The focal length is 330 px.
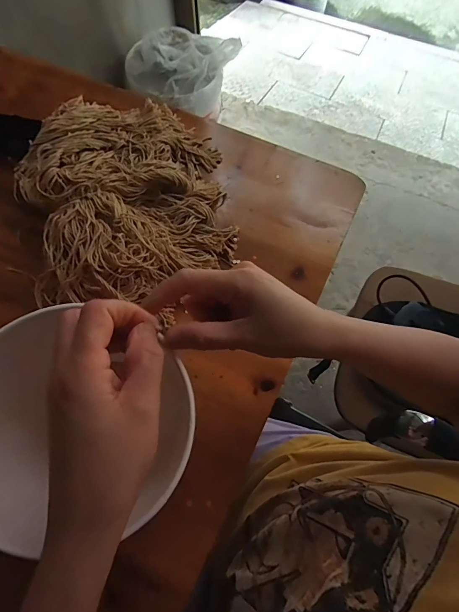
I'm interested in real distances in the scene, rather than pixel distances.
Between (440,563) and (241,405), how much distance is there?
0.207 meters

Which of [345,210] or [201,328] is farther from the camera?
[345,210]

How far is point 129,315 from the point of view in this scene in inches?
8.27

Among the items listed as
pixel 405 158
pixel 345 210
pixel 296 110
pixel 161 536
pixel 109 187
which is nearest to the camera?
pixel 161 536

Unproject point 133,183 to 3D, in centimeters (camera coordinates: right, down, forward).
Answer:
(-11.8, -15.1, 41.3)

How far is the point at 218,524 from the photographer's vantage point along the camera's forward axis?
1.081 feet

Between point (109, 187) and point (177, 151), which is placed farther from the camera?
point (177, 151)

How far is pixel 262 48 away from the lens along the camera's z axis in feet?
5.939

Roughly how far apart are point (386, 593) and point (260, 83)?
1.971 metres

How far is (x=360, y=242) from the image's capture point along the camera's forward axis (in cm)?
122.5

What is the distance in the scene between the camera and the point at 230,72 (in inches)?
66.39

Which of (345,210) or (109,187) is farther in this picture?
(345,210)

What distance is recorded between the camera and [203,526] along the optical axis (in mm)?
326

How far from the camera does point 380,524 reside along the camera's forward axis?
0.241m

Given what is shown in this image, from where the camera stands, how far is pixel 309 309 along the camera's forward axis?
0.247m

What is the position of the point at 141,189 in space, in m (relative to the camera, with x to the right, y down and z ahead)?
(-0.111, -0.147, 0.422)

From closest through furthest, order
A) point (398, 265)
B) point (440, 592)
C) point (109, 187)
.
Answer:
point (440, 592) < point (109, 187) < point (398, 265)

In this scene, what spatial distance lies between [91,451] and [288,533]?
23.3 centimetres

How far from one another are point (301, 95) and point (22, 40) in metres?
1.300

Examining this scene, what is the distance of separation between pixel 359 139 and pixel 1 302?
149.6 cm

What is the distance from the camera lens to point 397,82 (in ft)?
6.251

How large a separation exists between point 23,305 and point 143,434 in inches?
12.14

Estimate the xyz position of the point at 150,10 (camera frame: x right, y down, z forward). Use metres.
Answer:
(-0.266, -0.998, 1.131)
